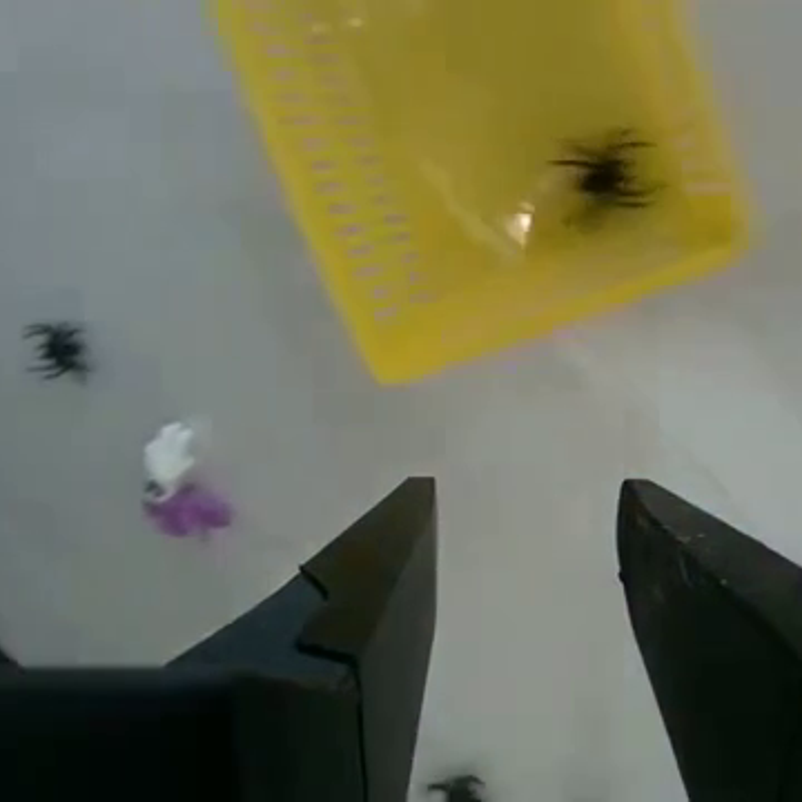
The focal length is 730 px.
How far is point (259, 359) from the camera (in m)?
0.287
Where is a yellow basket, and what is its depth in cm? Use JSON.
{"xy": [424, 101], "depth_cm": 24.2}
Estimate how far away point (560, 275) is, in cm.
22.6
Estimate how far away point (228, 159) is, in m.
0.267
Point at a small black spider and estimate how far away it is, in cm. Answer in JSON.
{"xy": [59, 335], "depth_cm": 30.8}
